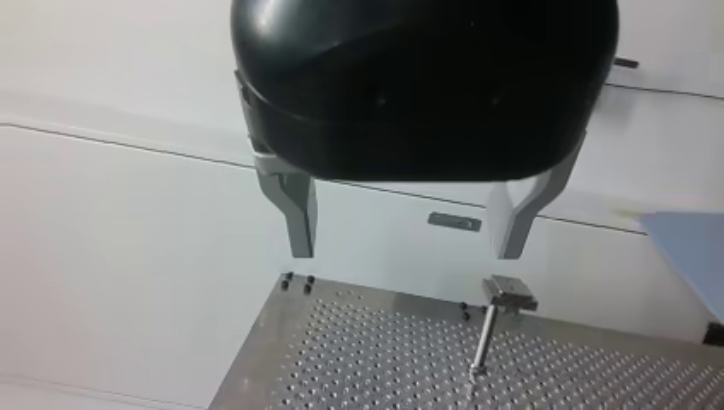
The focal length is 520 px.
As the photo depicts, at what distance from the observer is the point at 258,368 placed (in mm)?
503

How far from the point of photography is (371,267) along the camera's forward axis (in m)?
1.19

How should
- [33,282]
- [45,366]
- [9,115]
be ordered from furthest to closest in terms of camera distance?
[45,366] > [33,282] > [9,115]

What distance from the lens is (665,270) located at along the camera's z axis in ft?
3.80

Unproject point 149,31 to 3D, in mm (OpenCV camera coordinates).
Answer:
(-534, -464, 1274)

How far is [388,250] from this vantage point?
3.851 ft

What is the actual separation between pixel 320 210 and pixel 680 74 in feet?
3.03

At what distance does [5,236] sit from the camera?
1.22 meters

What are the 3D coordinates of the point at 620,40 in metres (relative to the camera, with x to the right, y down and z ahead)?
(0.598, -0.428, 1.232)

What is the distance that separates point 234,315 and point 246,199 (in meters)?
0.30

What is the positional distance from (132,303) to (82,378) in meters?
0.28

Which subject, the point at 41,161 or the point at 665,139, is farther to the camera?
the point at 665,139

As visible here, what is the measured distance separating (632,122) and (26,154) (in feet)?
4.66

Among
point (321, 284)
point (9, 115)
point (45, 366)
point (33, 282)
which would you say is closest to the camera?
point (321, 284)

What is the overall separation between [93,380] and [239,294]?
0.48 meters

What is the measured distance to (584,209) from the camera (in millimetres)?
1210

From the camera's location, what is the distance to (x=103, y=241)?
1.21 meters

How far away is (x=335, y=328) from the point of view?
59.7 centimetres

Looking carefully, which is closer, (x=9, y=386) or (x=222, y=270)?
(x=222, y=270)

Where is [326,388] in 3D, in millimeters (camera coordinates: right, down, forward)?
(-39, 159, 493)

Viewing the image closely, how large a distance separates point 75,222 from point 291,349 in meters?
0.89

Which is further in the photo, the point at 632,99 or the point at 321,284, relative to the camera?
the point at 632,99

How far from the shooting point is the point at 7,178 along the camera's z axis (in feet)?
3.84
